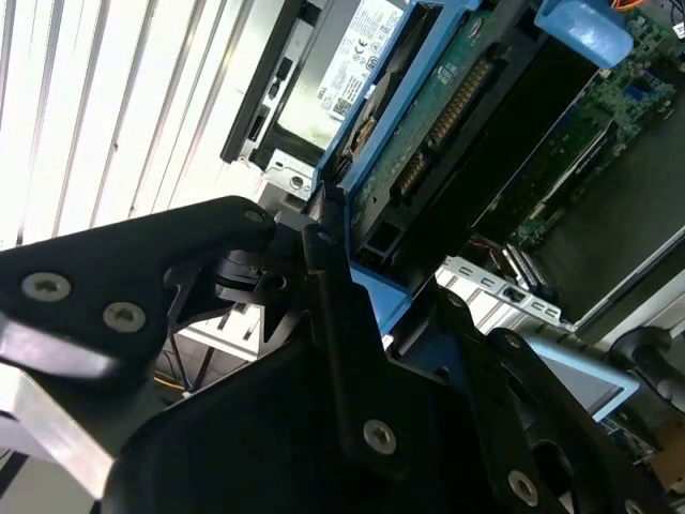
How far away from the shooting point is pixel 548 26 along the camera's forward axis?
0.09m

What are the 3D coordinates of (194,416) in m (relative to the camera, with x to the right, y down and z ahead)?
(-0.021, 0.023, 0.061)

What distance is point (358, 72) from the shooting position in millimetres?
280

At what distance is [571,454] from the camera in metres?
0.09

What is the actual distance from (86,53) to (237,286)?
446mm

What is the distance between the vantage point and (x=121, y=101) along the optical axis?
1.470 ft

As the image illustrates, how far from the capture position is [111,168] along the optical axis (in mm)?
489

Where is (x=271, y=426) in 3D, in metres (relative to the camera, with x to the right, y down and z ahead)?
(-0.011, 0.027, 0.065)

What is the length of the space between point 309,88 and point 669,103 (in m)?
0.36

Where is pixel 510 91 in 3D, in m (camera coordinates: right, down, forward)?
(0.042, -0.041, 0.105)

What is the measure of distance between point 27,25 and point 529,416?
0.54 m

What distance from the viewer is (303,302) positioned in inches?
3.78

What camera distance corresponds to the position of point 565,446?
0.09 m

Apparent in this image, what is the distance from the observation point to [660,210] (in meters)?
0.36

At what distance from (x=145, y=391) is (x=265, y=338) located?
4.0 cm

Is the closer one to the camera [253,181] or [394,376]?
[394,376]

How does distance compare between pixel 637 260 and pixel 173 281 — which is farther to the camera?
pixel 637 260

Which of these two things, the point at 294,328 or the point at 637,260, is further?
the point at 637,260

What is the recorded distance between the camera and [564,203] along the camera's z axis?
477 mm

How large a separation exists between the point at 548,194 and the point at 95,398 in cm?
41.6

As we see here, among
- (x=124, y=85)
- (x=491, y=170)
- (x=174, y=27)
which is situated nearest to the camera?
(x=491, y=170)

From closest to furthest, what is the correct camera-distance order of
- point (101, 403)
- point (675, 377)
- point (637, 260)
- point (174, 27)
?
1. point (101, 403)
2. point (637, 260)
3. point (174, 27)
4. point (675, 377)
